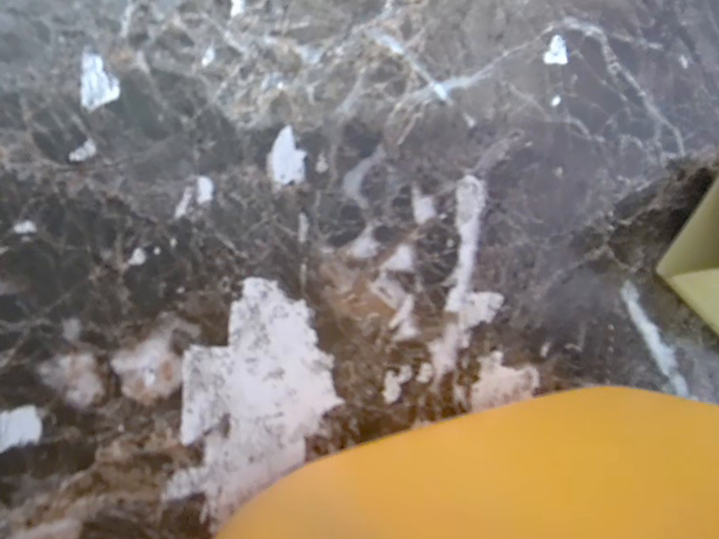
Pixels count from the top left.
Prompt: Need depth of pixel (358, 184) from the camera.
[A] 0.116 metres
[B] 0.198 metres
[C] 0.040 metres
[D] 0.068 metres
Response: A

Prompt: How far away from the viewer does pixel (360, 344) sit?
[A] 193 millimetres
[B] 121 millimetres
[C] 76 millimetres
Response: B

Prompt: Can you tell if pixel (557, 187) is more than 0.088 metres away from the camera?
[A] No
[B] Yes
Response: B

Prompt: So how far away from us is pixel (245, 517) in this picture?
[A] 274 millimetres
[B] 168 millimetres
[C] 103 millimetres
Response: C

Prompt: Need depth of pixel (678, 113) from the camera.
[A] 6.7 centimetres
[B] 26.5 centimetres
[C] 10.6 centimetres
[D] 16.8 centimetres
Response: D

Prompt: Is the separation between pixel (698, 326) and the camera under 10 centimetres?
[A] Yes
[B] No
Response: B

